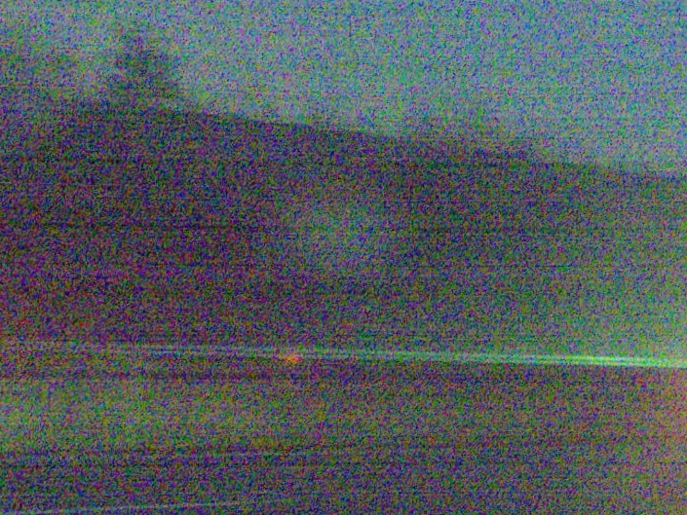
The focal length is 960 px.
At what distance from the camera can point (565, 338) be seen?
4505 cm

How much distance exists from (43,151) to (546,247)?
2250 centimetres

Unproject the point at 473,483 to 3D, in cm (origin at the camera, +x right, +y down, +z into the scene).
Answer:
(134, 227, 990)

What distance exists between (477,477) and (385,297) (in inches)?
1368

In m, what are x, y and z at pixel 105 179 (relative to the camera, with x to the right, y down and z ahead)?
(-10.74, -3.35, 48.92)

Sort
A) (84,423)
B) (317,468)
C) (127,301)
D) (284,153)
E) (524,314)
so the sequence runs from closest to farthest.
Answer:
(317,468), (84,423), (127,301), (524,314), (284,153)

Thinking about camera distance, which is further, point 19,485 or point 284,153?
point 284,153

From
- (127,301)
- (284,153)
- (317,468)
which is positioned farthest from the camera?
(284,153)

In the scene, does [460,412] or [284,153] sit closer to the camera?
[460,412]

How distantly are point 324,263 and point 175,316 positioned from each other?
8.23 m

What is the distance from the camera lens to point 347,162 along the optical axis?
2031 inches

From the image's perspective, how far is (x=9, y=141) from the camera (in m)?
48.4

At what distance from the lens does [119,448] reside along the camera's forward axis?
13.8m

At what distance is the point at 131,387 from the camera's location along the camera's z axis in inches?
557

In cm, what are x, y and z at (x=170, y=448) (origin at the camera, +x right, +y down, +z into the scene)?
(-234, 256, 1390)

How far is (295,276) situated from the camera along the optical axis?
140 ft

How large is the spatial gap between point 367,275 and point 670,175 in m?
22.8

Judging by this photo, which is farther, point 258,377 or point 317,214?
point 317,214

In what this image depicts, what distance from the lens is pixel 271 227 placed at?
142ft

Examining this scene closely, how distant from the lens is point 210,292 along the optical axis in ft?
138

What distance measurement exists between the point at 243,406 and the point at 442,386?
10.3 ft

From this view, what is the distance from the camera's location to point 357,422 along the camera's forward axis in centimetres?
1485

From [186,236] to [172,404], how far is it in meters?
32.2
